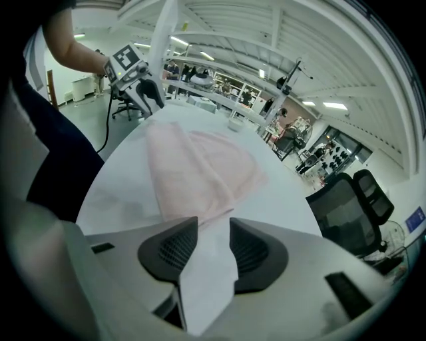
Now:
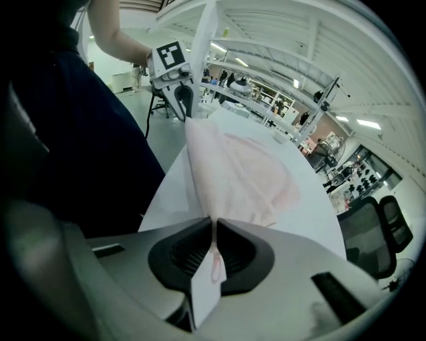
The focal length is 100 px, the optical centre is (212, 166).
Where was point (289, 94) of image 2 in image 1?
[252, 83]
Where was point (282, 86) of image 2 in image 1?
[244, 75]
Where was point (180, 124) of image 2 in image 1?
[144, 125]
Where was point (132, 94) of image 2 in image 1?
[94, 99]
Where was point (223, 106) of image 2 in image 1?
[189, 101]
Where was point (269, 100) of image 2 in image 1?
[237, 92]
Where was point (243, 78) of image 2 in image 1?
[205, 71]
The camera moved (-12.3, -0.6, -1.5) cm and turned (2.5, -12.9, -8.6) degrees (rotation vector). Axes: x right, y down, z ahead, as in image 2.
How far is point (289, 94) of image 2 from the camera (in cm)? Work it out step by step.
In image 1: (252, 83)
Lens distortion: too large to triangulate
Depth: about 117.5 cm
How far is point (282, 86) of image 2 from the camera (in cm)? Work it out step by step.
In image 1: (244, 75)
Lens distortion: too large to triangulate
Depth: about 88.2 cm
